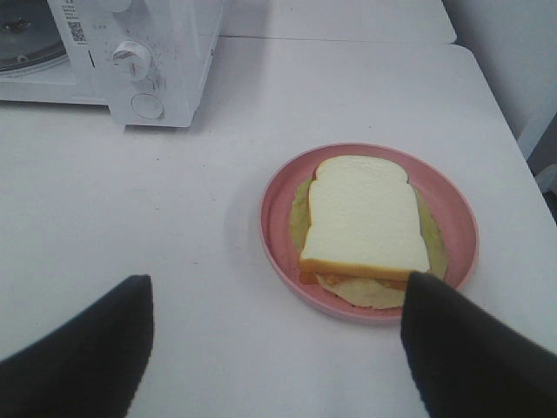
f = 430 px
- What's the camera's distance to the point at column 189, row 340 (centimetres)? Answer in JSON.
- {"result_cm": 36.7}
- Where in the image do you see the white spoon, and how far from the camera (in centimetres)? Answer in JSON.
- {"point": null, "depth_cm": null}
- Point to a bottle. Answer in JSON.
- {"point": null}
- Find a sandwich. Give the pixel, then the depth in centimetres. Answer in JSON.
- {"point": [365, 219], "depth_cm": 39.3}
